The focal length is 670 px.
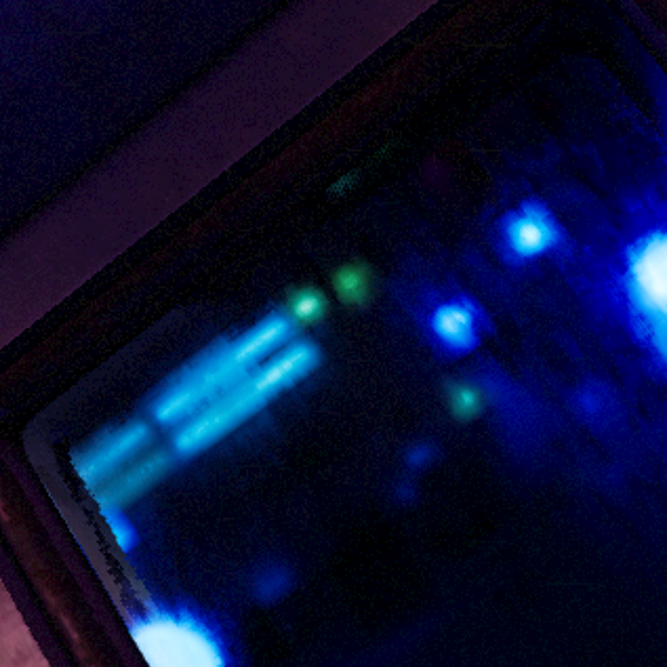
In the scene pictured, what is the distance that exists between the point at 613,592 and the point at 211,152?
833 millimetres

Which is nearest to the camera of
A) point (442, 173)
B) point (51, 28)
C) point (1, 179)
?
point (51, 28)

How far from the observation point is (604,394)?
95cm

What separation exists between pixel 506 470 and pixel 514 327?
0.71 ft

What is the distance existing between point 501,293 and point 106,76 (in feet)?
1.98

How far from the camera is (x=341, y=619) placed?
98 cm

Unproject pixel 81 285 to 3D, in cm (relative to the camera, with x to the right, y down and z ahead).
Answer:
(-35, -6, 101)

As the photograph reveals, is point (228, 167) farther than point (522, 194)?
No

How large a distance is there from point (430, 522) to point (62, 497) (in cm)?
63

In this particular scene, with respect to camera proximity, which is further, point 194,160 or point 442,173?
point 442,173

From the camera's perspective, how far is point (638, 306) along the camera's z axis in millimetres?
968

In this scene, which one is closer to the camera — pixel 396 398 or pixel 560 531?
pixel 560 531

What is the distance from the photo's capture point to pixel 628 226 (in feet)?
3.27

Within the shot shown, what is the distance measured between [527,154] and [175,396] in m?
0.67

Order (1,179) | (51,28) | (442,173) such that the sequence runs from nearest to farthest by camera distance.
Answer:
(51,28) → (1,179) → (442,173)

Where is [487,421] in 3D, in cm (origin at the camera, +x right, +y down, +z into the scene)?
(23, 14, 99)

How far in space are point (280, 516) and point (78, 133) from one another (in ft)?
1.98

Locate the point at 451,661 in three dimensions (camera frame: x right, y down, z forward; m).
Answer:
(0.17, 0.49, 0.92)

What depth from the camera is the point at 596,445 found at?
3.08 ft

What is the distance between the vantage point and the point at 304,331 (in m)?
1.10

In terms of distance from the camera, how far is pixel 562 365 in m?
0.98

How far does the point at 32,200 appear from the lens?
1.04 meters

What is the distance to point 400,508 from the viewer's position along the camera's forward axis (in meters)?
0.99
